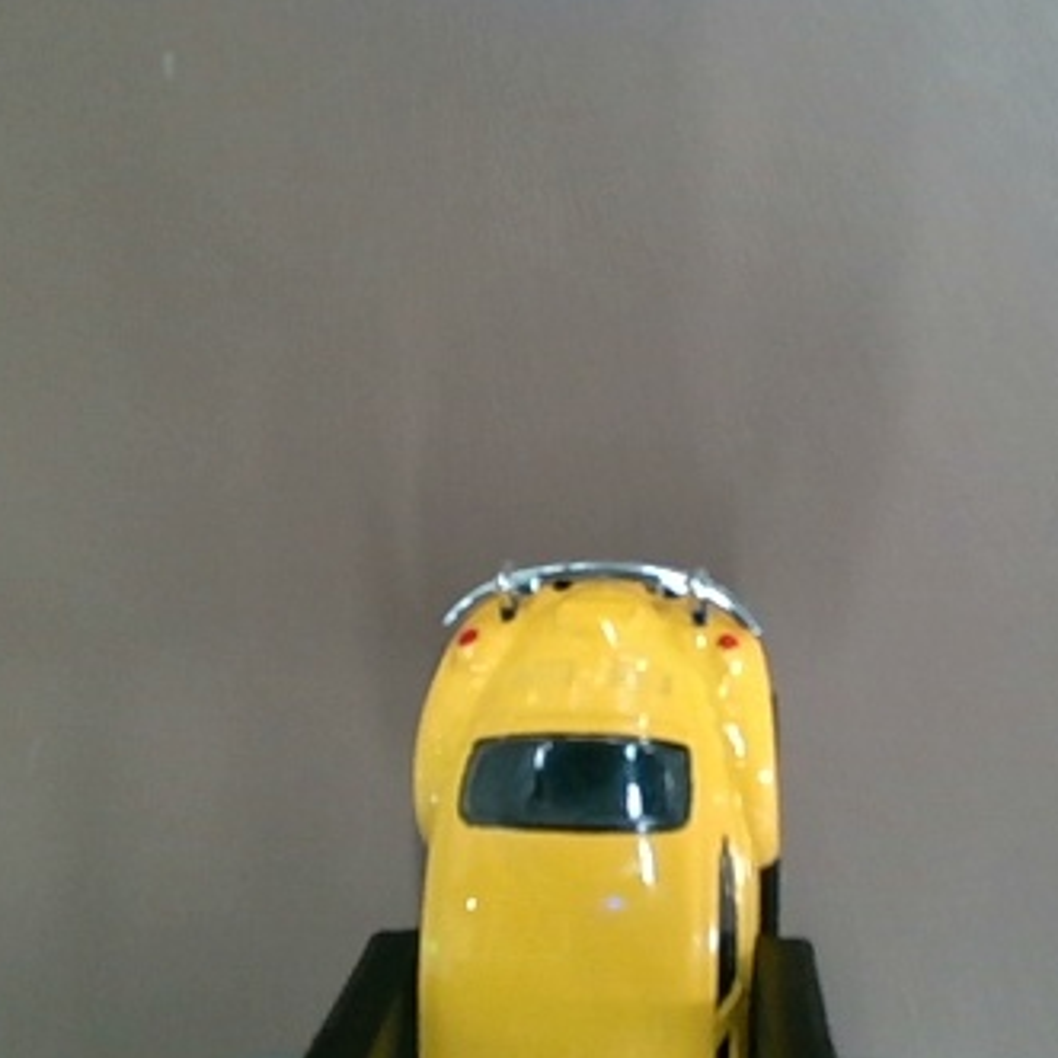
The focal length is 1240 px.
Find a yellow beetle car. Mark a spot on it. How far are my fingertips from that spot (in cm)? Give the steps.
Where the fingertips would meet: pixel (597, 1008), depth ≈ 16.4 cm
Yellow beetle car: pixel (596, 743), depth ≈ 13.8 cm
Ahead = object depth - fingertip depth = 13.8 - 16.4 = -2.6 cm
Right of the fingertips ≈ 0.2 cm
Down from the fingertips ≈ -3.9 cm
Distance = √(ahead² + right² + down²) = √((-2.6)² + 0.2² + (-3.9)²) = 4.7 cm
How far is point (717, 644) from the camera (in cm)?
15.3
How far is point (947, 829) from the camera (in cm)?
19.4
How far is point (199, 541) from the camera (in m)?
0.193
